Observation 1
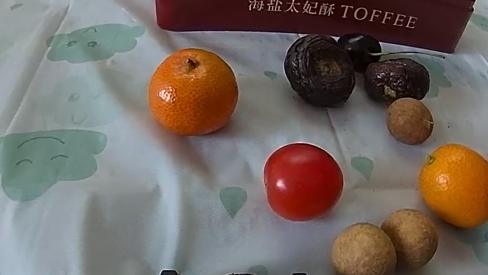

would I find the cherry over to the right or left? right
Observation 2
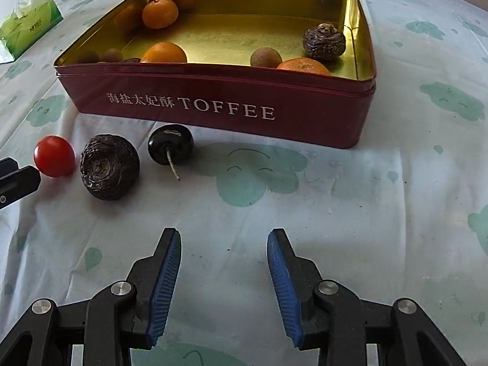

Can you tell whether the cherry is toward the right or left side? left
